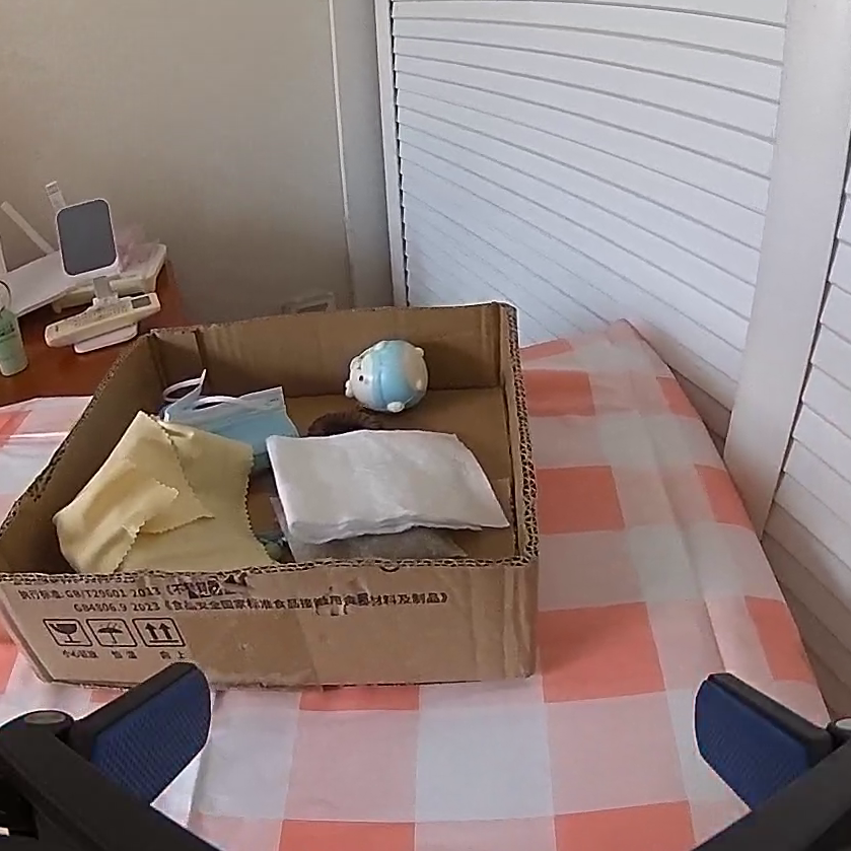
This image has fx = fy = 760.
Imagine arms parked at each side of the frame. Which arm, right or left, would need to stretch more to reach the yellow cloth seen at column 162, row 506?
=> right
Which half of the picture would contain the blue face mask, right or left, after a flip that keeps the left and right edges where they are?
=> left
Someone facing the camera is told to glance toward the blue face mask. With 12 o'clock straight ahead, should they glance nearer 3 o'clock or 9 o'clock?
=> 3 o'clock
